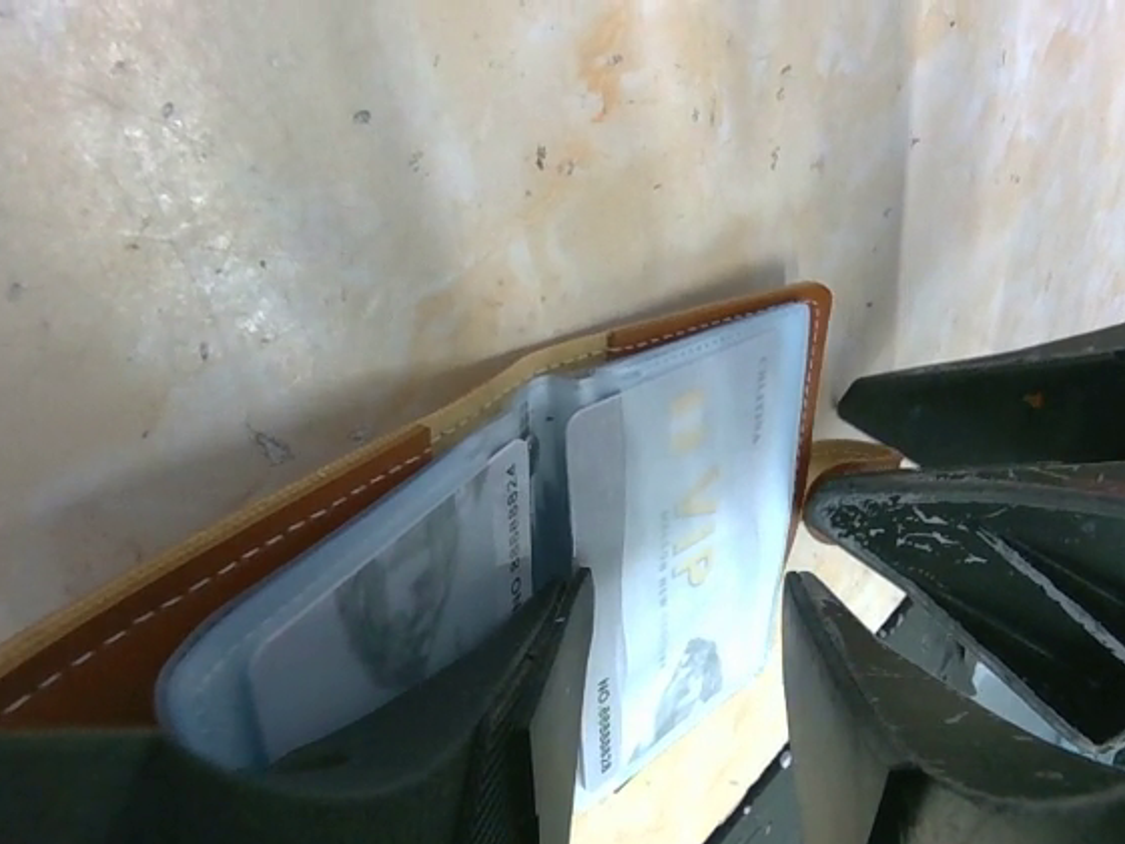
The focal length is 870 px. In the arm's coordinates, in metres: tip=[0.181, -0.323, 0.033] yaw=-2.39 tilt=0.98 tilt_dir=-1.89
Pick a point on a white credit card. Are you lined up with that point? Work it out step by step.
White credit card: pixel (434, 592)
Where the gripper would land if lowered vertically: (629, 571)
Offset right in the image ~ -0.041 m
Offset up in the image ~ 0.018 m (as if seen from straight overhead; perspective puts the point's pixel below the landing spot)
Image right, in the arm's axes = (cos(yaw), sin(yaw)) = (cos(-2.39), sin(-2.39)) = (-0.731, -0.683)
Image up, in the arm's axes = (-sin(yaw), cos(yaw)) = (0.683, -0.731)
Move = offset right * image right + offset up * image up = -0.041 * (-0.731, -0.683) + 0.018 * (0.683, -0.731) = (0.042, 0.015) m
Target = tip + move = (0.181, -0.323) + (0.042, 0.015) = (0.223, -0.308) m
Distance to move = sqrt(0.042**2 + 0.015**2) = 0.045 m
Lined up (within 0.02 m)? 0.045 >= 0.02, so no
